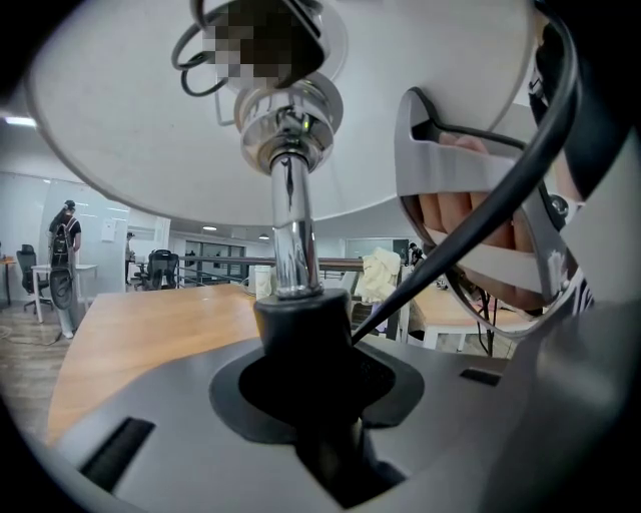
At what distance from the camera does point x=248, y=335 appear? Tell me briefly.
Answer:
Approximately 386 millimetres.
